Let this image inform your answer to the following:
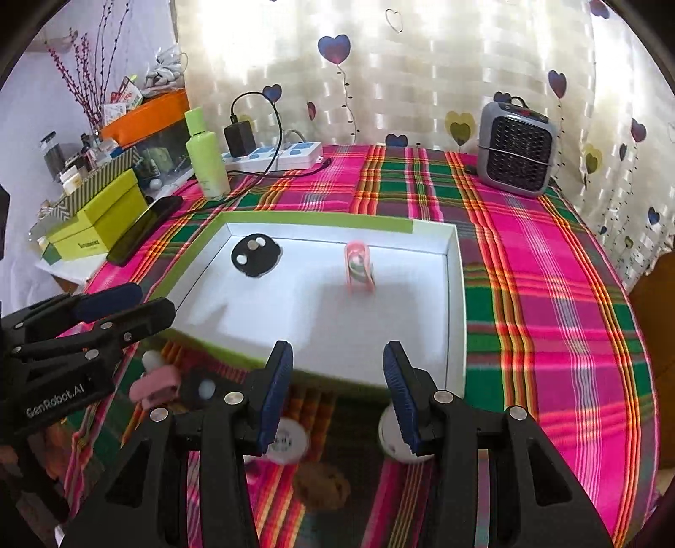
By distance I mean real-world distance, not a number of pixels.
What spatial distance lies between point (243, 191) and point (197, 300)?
21.8cm

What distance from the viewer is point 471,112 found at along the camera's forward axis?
374mm

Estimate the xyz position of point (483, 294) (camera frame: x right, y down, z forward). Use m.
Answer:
(0.125, 0.009, 0.193)

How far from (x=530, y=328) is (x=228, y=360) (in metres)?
0.23

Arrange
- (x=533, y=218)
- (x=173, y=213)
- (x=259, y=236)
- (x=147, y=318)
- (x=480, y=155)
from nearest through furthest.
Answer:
(x=147, y=318)
(x=259, y=236)
(x=533, y=218)
(x=480, y=155)
(x=173, y=213)

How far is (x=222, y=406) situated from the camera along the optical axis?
0.232 ft

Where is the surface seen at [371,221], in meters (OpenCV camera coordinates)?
(0.032, -0.055, 0.223)

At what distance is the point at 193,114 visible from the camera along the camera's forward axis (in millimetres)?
269

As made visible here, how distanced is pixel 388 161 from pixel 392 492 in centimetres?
43.7

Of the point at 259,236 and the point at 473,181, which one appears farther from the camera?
the point at 473,181

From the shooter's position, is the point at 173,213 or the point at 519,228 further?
the point at 173,213

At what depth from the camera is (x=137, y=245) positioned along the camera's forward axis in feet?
1.00

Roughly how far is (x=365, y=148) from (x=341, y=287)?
1.158ft

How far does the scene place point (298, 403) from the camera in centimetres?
15.4

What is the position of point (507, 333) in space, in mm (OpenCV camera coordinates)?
(132, 39, 165)

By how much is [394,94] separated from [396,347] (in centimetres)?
48.6

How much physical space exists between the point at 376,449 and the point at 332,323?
9.6cm

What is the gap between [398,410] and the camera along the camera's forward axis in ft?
0.28

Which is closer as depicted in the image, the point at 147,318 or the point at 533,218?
the point at 147,318

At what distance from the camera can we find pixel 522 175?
271mm

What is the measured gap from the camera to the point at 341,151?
1.454 feet

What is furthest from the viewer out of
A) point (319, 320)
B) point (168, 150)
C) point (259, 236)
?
point (168, 150)

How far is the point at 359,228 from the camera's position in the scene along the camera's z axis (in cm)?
23.2
